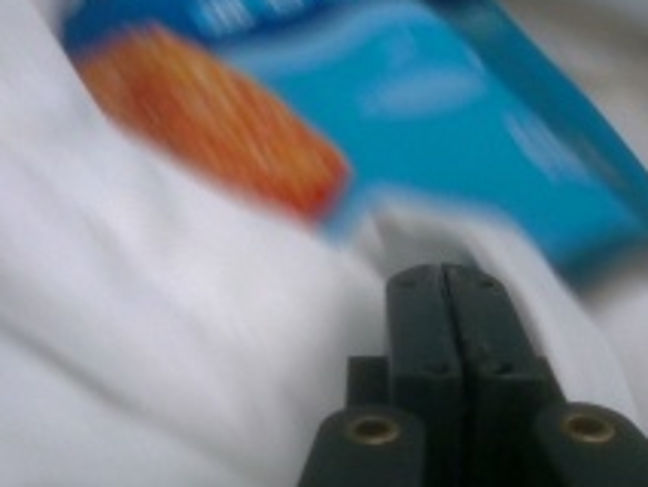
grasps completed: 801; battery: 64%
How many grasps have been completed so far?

801 grasps

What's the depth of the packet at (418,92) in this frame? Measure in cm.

Depth: 15.1 cm.

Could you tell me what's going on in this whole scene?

A black gripper with its two fingers held together reaches in from the bottom right, over folds of what looks like white cloth. Behind the folds lies a shiny blue packet with an orange-brown, ridged shape printed on it. The background is quite blurry.

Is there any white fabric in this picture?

Yes, what looks like white fabric covers much of the view.

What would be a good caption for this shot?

Black gripper near a blue packet and white folds

